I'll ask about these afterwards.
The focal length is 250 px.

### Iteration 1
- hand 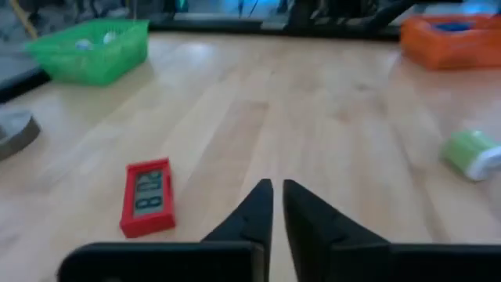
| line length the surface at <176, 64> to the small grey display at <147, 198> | 30 cm. |

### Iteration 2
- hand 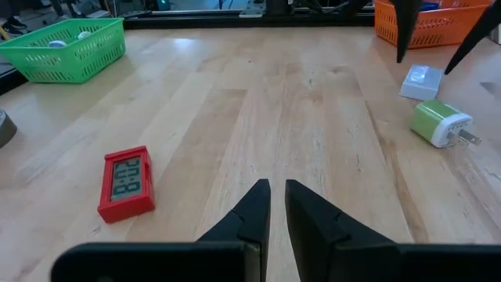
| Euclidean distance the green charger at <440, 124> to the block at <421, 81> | 10 cm. |
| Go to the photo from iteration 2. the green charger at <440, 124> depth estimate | 21 cm. |
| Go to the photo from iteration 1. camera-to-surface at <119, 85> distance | 37 cm. |
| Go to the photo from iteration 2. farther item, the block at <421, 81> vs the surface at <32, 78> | The surface at <32, 78>. |
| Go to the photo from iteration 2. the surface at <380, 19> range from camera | 42 cm. |
